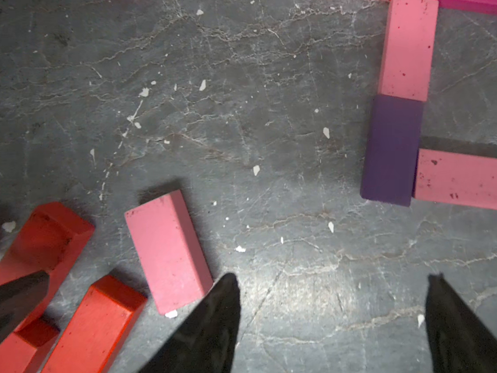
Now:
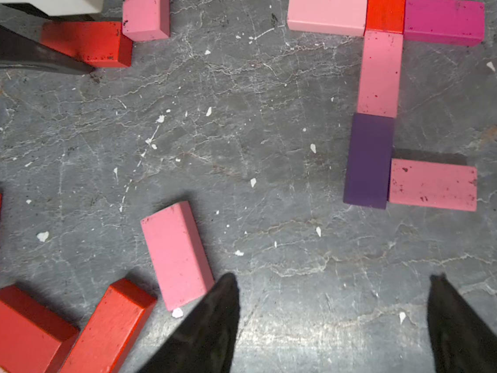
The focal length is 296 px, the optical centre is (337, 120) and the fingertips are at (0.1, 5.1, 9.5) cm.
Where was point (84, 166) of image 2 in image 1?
[54, 146]
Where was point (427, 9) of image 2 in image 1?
out of view
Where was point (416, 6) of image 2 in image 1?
out of view
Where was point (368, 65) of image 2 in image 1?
[395, 36]
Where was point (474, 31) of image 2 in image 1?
out of view
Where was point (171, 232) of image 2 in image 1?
[161, 227]
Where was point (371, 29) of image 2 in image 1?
out of view
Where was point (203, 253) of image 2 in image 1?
[199, 250]
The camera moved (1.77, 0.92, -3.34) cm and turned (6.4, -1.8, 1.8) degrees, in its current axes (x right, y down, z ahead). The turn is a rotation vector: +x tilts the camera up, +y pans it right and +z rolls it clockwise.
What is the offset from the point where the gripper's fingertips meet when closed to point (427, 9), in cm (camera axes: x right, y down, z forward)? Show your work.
Match in image 1: out of view, so can't triangulate
Estimated depth ≈ 22.5 cm
Right of the camera ≈ 6.9 cm
Down from the camera ≈ -7.9 cm
From the fingertips = (right, down, depth) − fingertips = (6.9, -7.9, 22.5) − (0.1, 5.1, 9.5) = (6.8, -13.0, 13.0) cm
Between the fingers? no
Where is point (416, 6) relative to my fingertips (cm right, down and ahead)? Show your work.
Match in image 1: out of view, so can't triangulate
Estimated depth ≈ 22.5 cm
Right of the camera ≈ 6.1 cm
Down from the camera ≈ -8.1 cm
From the fingertips = (right, down, depth) − fingertips = (6.1, -8.1, 22.5) − (0.1, 5.1, 9.5) = (6.0, -13.2, 13.0) cm
Between the fingers? no
